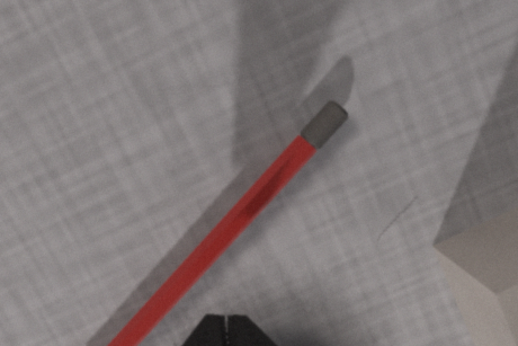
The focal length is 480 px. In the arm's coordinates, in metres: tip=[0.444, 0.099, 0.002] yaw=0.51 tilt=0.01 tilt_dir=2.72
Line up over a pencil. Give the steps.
Pencil: at (208, 250)
Going straight down, the gripper lands at: (222, 288)
Error right in the image ≈ -0.006 m
Error up in the image ≈ 0.017 m
Image right, in the arm's axes = (cos(yaw), sin(yaw)) = (cos(0.51), sin(0.51)) = (0.873, 0.488)
Image up, in the arm's axes = (-sin(yaw), cos(yaw)) = (-0.488, 0.873)
Move = error right * image right + error up * image up = -0.006 * (0.873, 0.488) + 0.017 * (-0.488, 0.873) = (-0.014, 0.012) m
Target = tip + move = (0.444, 0.099) + (-0.014, 0.012) = (0.430, 0.111) m
Length of the move = sqrt((-0.014)^2 + 0.012^2) = 0.018 m
Lined up before the move (within 0.02 m)? 0.018 < 0.02, so yes
